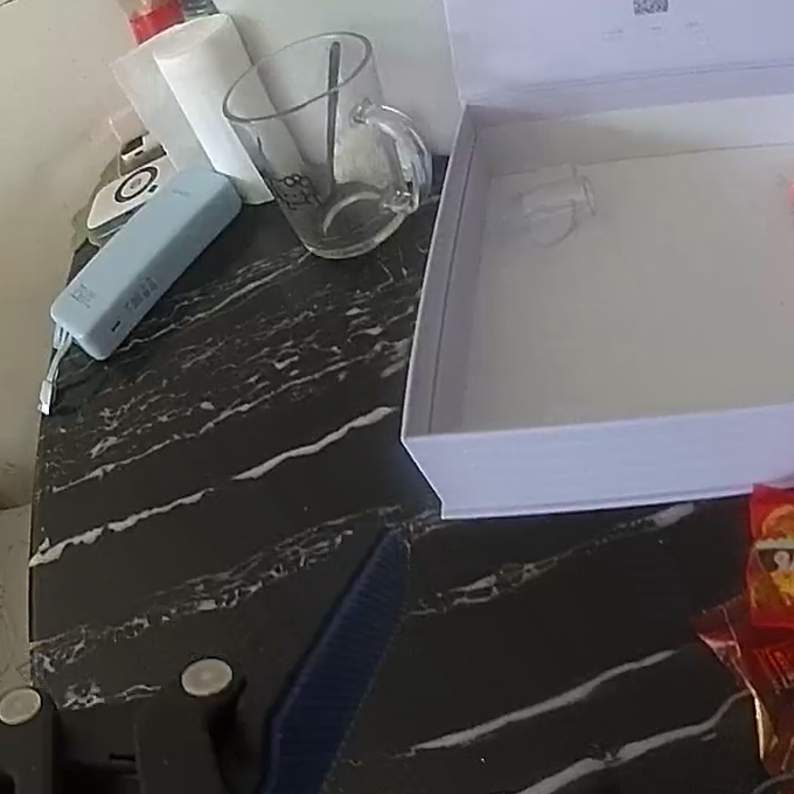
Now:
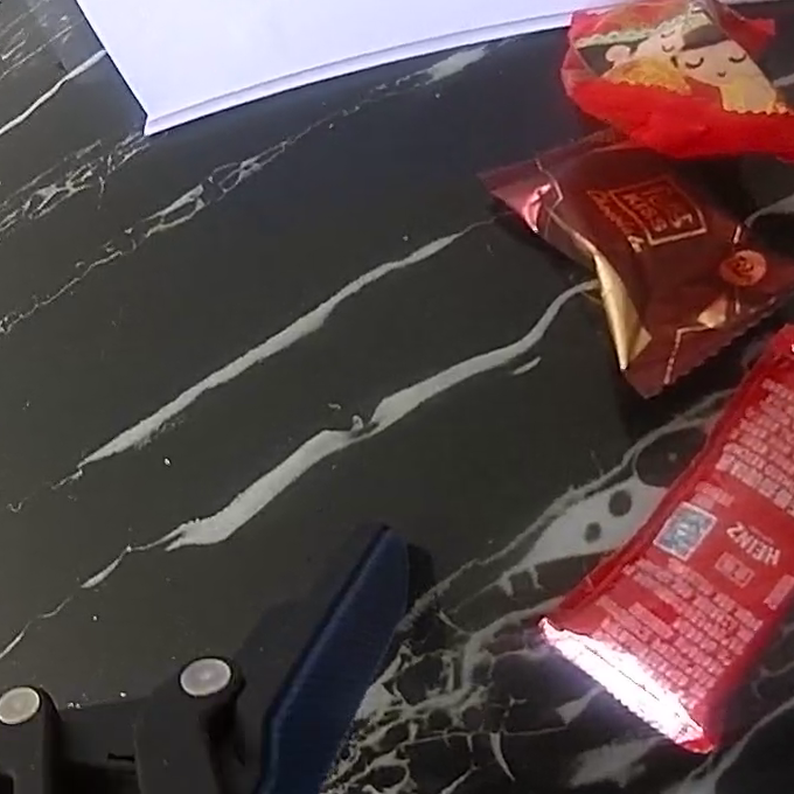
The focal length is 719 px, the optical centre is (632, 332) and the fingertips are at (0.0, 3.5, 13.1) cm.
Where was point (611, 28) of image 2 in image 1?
[778, 534]
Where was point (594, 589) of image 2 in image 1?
out of view
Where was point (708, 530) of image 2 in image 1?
out of view
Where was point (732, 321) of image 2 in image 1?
out of view
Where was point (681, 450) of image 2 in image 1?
[785, 790]
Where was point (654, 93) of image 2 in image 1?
out of view
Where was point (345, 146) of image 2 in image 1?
[597, 571]
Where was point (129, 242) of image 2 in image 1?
[439, 604]
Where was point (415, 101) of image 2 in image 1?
[645, 544]
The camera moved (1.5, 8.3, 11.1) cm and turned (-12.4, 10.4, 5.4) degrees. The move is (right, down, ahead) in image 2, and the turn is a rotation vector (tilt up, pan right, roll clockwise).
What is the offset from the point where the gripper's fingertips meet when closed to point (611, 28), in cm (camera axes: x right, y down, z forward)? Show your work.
Match in image 1: (778, 534)
Lens distortion: too large to triangulate
Depth by eye ~ 15.3 cm
Right of the camera ~ -0.5 cm
Down from the camera ~ -6.9 cm
Offset = (right, down, depth) - fingertips = (-0.5, -6.9, 15.3) - (0.0, 3.5, 13.1) = (-0.5, -10.4, 2.2) cm
Is that point where the fingertips would close? no
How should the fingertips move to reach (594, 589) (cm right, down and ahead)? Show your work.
Match in image 1: out of view, so can't triangulate
Depth by eye ~ 11.3 cm
Right of the camera ~ -0.6 cm
Down from the camera ~ 4.2 cm
Offset = (right, down, depth) - fingertips = (-0.6, 4.2, 11.3) - (0.0, 3.5, 13.1) = (-0.6, 0.7, -1.8) cm
Is that point where the fingertips would close? yes
